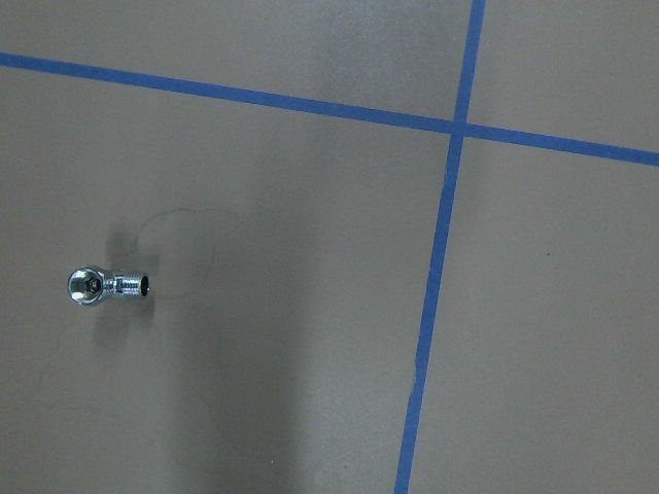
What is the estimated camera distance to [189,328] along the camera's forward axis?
0.363 meters

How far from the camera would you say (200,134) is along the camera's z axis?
365 millimetres

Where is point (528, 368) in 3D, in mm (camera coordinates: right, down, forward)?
(151, 94, 360)

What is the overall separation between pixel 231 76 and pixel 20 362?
27.3 cm

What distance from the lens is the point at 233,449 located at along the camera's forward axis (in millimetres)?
361

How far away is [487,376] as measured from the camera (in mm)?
360

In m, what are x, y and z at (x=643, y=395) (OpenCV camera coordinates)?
(0.238, 0.114, 0.359)

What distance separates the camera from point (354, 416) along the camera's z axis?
14.19 inches

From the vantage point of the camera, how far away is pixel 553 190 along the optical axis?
0.361 meters

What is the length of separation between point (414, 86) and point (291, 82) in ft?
0.308

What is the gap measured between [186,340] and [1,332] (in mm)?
144

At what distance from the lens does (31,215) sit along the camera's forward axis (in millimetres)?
366

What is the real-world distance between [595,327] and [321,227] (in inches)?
8.71

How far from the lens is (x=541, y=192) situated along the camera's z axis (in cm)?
36.1

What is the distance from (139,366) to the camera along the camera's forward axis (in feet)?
1.190

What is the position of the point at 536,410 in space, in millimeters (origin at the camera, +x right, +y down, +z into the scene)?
(157, 125, 359)

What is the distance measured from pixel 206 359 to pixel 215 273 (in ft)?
0.217

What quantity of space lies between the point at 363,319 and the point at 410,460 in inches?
4.42
